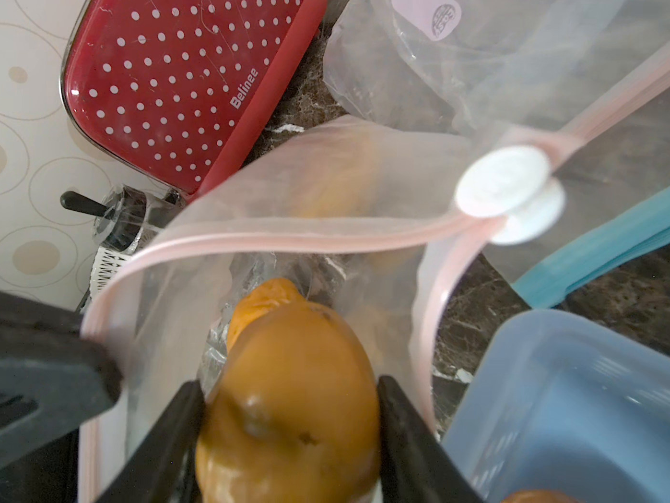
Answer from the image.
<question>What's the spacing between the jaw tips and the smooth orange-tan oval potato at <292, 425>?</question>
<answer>Looks like 2.6 centimetres.</answer>
